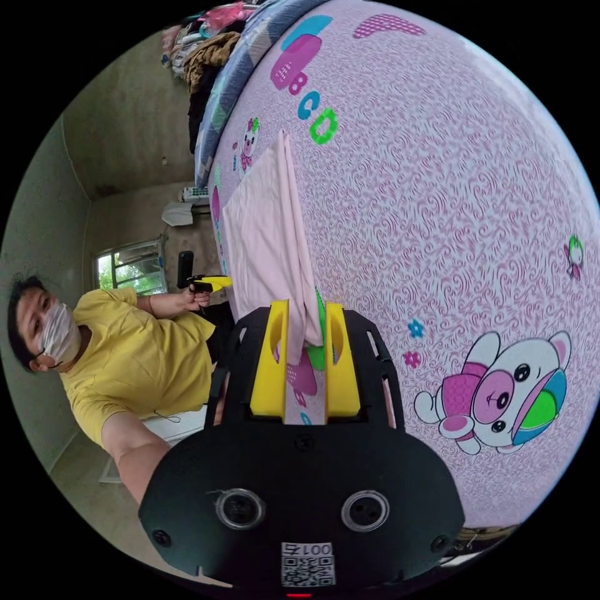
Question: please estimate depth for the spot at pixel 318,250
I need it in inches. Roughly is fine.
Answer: Approx. 7 in

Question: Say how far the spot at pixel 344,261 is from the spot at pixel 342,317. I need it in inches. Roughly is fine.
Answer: Approx. 3 in

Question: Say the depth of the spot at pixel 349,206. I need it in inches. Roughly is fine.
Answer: Approx. 5 in

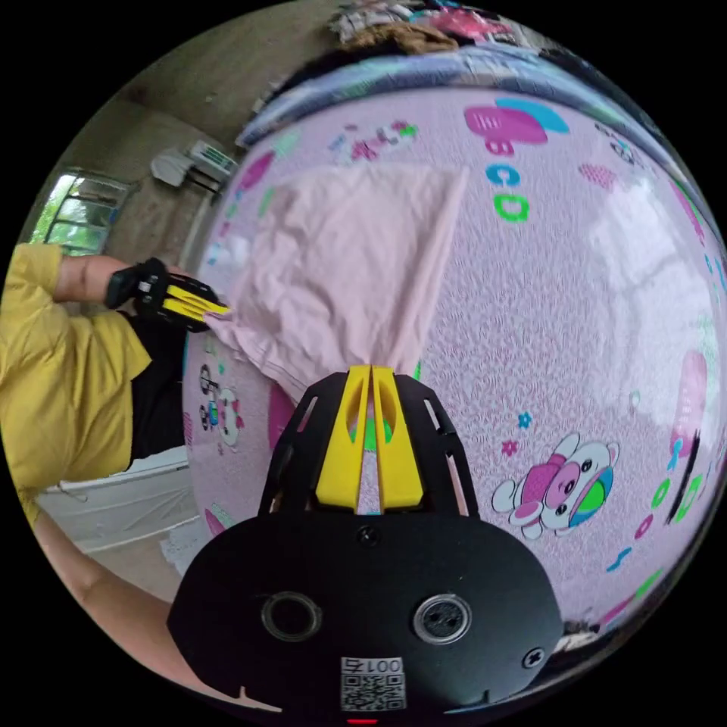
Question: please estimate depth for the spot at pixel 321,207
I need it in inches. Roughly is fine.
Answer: Approx. 9 in

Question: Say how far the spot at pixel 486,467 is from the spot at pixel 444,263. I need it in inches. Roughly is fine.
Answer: Approx. 8 in

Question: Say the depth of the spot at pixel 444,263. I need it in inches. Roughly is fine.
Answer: Approx. 7 in

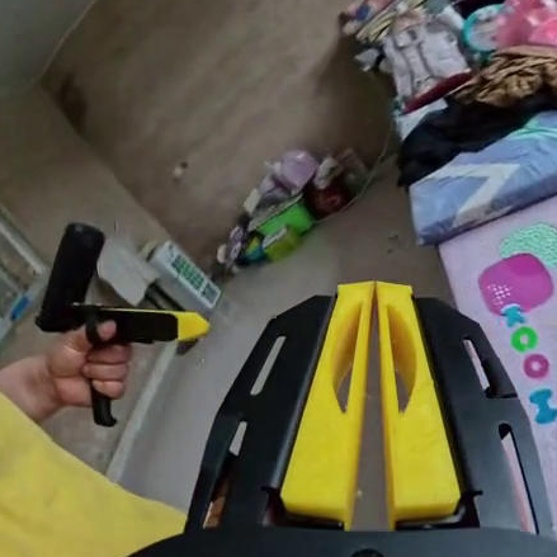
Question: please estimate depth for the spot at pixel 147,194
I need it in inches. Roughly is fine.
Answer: Approx. 108 in

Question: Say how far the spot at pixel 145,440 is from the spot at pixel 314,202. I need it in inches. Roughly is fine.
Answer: Approx. 77 in

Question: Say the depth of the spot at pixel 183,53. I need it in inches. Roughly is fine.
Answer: Approx. 81 in

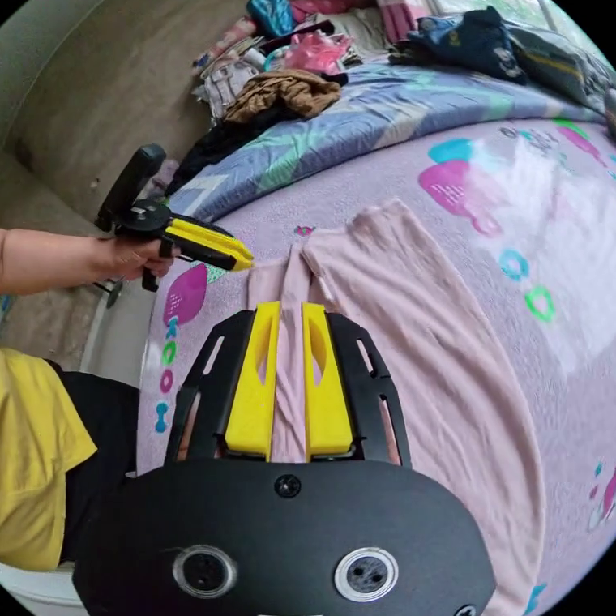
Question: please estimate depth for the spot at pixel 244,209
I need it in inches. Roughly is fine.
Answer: Approx. 18 in

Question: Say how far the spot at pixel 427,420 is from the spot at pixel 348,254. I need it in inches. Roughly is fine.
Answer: Approx. 8 in

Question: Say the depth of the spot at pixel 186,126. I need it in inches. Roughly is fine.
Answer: Approx. 57 in

